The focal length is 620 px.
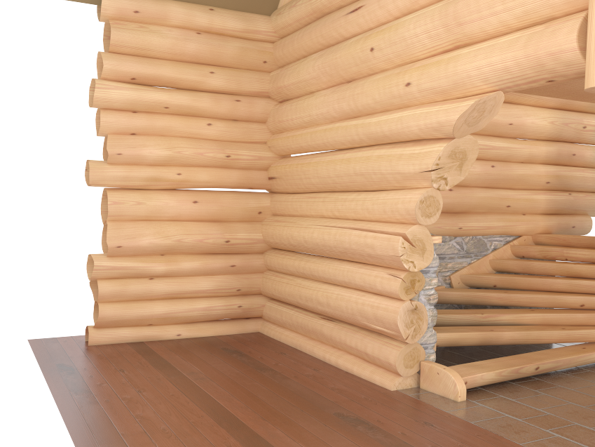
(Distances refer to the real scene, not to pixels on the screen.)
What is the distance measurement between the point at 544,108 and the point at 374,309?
4.30 m

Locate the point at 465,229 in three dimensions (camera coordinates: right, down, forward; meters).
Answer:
(2.16, 0.08, 8.03)

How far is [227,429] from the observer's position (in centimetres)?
493

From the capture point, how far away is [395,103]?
6185 millimetres

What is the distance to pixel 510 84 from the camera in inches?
196

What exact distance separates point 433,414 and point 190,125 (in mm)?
4770

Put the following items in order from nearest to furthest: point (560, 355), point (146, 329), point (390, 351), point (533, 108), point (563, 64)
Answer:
point (563, 64)
point (390, 351)
point (560, 355)
point (146, 329)
point (533, 108)

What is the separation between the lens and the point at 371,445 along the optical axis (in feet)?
15.3

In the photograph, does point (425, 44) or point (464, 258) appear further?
point (464, 258)

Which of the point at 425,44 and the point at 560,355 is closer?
the point at 425,44

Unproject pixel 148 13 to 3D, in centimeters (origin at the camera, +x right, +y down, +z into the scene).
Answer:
(-187, -262, 777)

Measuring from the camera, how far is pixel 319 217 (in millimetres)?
7659

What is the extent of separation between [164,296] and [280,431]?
3.67 meters

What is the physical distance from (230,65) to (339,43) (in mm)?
1750

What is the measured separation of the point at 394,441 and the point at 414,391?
53.9 inches

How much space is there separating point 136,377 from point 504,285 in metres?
4.67

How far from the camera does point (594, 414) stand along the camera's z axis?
5.51 metres

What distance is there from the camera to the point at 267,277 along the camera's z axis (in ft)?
28.3

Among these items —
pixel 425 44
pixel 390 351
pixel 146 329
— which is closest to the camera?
pixel 425 44

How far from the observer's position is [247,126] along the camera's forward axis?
8.54 m

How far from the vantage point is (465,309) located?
26.9 ft

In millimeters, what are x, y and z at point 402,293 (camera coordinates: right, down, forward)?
(1019, 681, 6041)
